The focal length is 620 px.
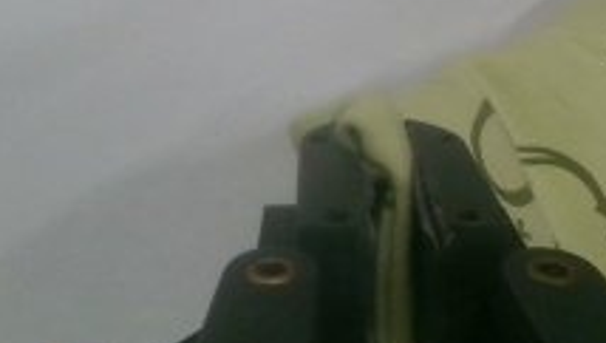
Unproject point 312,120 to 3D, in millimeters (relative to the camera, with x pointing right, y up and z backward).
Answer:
(3, 14, -167)

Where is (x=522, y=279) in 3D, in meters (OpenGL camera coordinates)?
(0.024, -0.012, -0.068)

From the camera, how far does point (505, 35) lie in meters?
0.213

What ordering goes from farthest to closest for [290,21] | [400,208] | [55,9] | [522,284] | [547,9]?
1. [547,9]
2. [290,21]
3. [55,9]
4. [400,208]
5. [522,284]

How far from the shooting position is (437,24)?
0.677 feet

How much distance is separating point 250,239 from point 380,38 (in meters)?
0.086

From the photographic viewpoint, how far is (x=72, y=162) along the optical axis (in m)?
0.144

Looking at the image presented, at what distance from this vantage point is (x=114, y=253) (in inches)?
5.29

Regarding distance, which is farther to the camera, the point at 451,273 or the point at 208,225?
the point at 208,225

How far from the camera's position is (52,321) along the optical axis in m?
0.124

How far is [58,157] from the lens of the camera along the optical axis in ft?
0.471

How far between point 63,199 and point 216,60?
58 mm

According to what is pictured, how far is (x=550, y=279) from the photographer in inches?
2.70

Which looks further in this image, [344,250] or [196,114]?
[196,114]

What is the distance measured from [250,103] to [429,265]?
0.096 metres

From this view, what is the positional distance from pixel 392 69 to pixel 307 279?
0.419ft

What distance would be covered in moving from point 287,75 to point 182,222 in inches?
2.24

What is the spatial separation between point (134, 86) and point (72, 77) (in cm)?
1.5

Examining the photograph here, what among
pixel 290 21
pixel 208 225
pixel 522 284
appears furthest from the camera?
pixel 290 21

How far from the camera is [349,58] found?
0.611 ft

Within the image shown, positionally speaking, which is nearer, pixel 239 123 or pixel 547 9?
pixel 239 123

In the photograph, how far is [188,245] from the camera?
14.0 centimetres

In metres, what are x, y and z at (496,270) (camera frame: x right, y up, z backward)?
(0.022, -0.011, -0.071)
